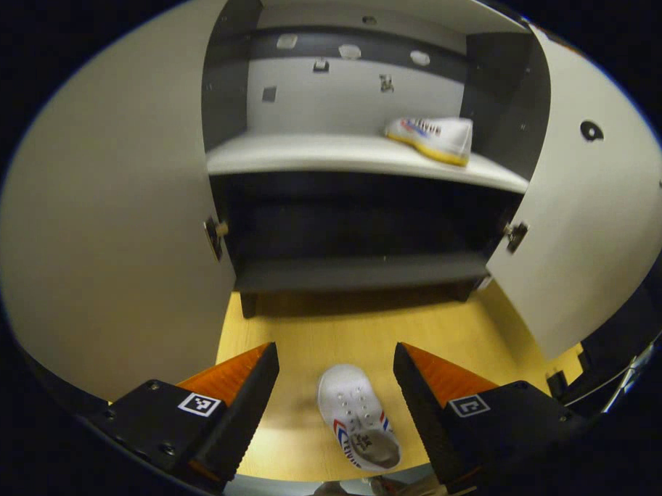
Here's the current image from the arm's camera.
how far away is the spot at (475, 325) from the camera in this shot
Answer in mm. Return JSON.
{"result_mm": 381}
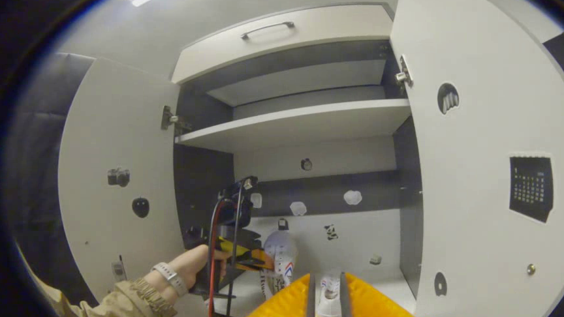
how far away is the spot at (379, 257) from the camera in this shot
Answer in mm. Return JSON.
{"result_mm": 475}
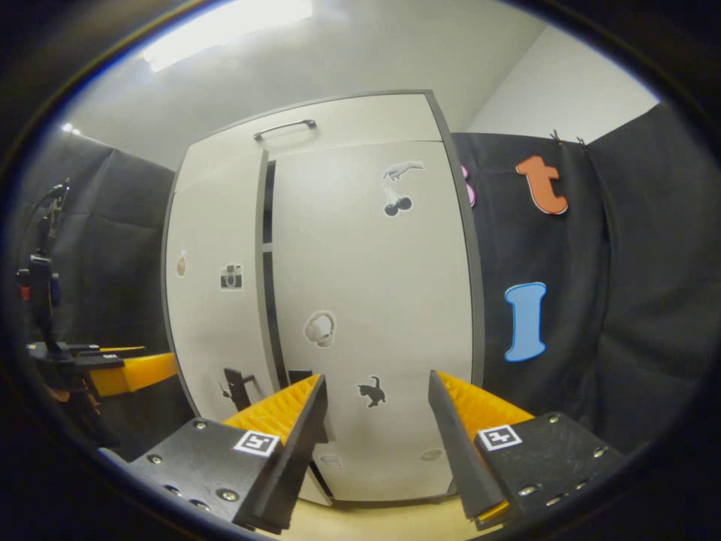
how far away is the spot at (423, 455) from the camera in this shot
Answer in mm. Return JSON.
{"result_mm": 259}
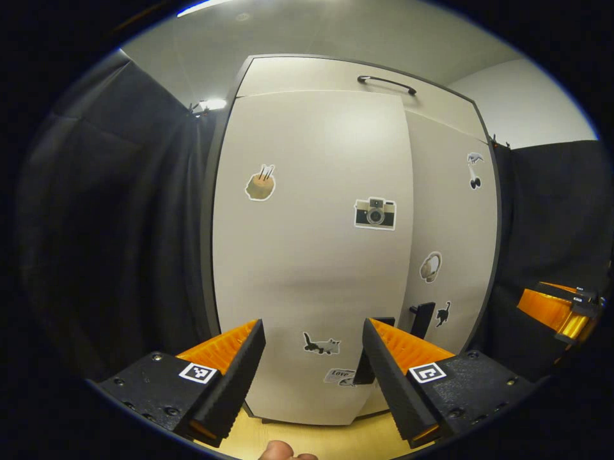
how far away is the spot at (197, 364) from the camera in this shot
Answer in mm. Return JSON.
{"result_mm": 66}
